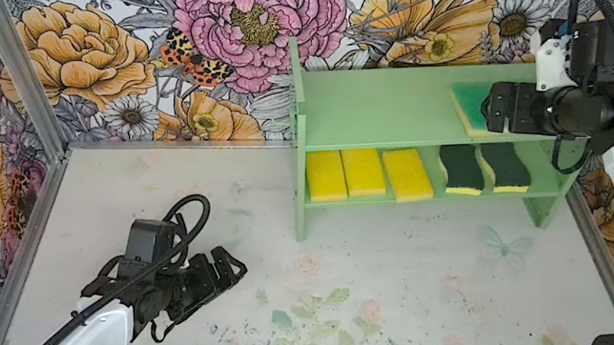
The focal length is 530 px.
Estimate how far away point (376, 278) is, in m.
1.02
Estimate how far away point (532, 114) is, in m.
0.69
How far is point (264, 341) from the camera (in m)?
0.93
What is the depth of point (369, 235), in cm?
108.0
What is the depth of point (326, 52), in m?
1.10
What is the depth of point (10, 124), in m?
1.09
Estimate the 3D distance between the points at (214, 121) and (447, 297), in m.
0.65
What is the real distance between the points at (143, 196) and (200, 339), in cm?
37.7
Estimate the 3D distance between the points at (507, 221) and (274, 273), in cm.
50.8
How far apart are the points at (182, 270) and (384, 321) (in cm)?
39.9
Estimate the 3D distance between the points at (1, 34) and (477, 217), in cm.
102.6
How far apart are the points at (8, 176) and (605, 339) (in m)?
1.06
